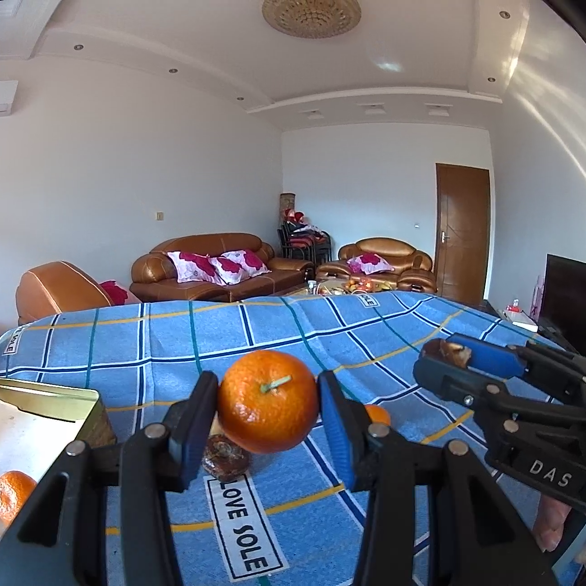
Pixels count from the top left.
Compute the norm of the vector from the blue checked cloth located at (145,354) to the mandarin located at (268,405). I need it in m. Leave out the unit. 0.294
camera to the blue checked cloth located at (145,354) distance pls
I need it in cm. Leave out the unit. 34.2
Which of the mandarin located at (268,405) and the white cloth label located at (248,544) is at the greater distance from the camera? white cloth label
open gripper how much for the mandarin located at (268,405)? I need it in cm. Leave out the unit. 4.0
